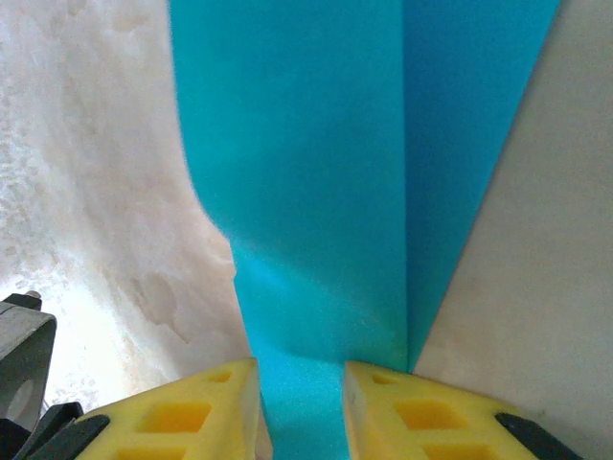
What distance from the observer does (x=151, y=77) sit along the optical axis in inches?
4.60

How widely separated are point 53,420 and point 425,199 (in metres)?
0.159

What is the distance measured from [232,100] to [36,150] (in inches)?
7.73

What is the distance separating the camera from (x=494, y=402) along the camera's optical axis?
6.8 centimetres

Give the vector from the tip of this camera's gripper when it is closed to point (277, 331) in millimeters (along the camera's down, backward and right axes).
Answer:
(-9, -9, -9)

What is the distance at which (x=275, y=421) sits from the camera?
11.4 cm

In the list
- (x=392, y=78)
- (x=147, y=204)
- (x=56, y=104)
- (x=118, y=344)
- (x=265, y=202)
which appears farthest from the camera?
(x=118, y=344)

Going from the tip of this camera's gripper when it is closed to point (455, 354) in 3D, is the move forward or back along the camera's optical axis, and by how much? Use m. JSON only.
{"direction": "back", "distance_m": 0.021}

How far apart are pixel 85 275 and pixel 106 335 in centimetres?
3.9

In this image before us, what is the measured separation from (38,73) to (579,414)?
0.785 feet

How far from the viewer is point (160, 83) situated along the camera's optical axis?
0.115 m

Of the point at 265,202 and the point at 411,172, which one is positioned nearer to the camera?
the point at 411,172

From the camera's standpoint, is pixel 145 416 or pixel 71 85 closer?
pixel 145 416

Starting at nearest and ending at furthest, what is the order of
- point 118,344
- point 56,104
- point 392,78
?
1. point 392,78
2. point 56,104
3. point 118,344

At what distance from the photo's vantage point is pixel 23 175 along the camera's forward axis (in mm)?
259

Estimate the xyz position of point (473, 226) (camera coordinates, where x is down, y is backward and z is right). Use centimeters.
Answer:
(-0.1, -6.3, 2.8)

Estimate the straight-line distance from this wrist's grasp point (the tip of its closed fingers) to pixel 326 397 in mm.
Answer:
10

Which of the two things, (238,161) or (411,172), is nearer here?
(411,172)

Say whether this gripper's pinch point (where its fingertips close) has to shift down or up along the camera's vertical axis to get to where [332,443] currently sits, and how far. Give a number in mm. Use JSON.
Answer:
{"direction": "down", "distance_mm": 21}

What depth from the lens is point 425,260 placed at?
0.070 metres

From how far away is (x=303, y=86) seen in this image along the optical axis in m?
0.073

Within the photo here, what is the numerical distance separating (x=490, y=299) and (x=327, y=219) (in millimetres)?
35

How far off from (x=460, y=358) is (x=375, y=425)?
0.021 meters

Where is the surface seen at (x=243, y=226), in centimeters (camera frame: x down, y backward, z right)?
(-0.2, -9.7, -1.6)

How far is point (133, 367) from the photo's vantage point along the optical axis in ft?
0.682

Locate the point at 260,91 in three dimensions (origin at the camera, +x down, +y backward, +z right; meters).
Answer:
(-0.030, -0.080, -0.010)

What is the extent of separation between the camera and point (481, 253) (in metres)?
0.064
